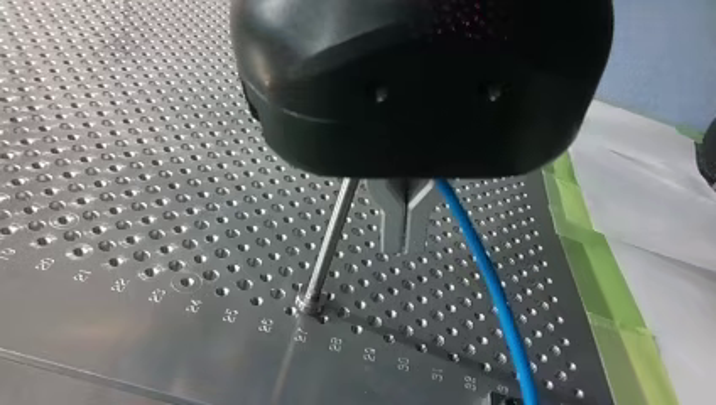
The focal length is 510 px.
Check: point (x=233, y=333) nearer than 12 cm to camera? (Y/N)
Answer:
N.
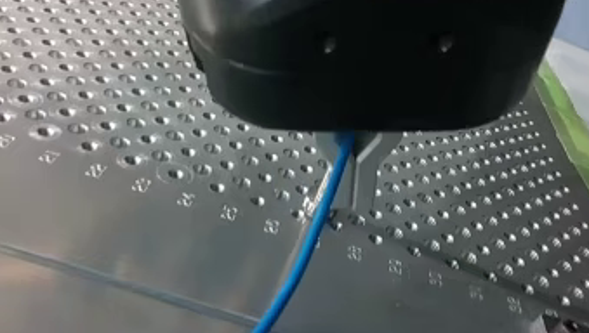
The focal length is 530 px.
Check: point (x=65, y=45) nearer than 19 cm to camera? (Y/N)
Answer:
N.
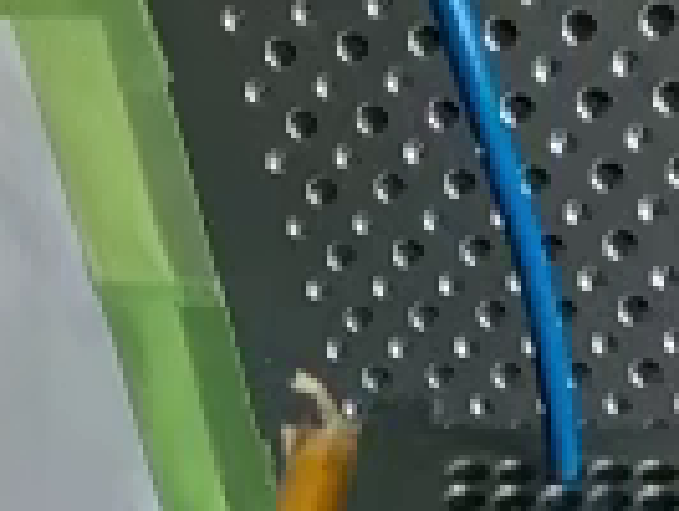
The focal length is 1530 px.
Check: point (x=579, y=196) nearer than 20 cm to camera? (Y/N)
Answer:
N.
